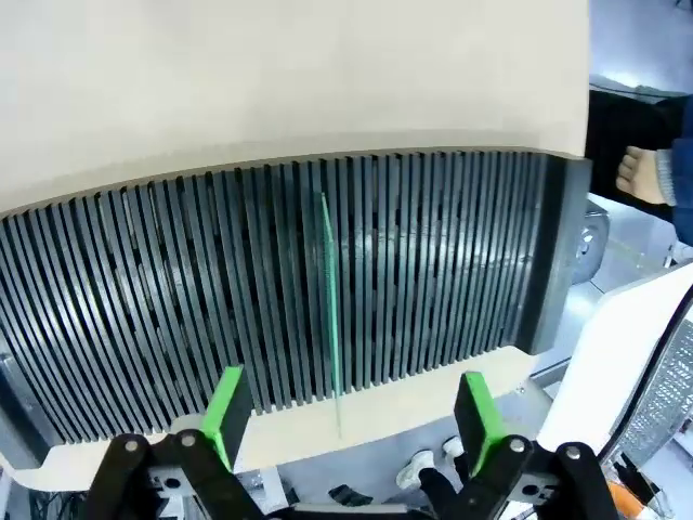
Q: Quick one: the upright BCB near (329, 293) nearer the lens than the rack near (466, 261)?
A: Yep.
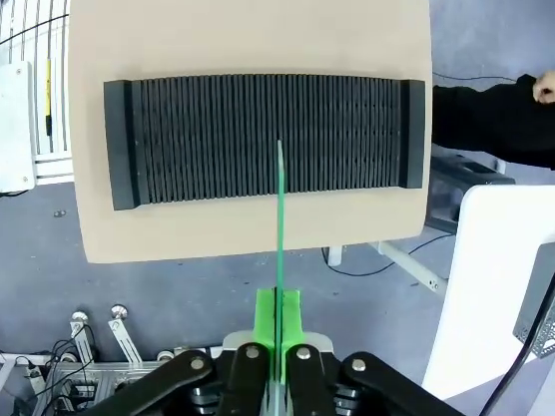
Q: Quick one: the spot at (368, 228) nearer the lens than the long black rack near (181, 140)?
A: Nope.
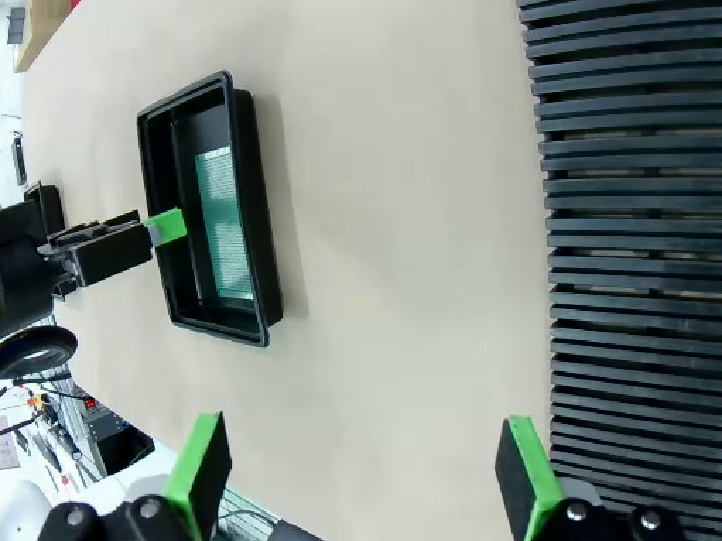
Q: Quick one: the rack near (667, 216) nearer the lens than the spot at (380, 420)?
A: Yep.
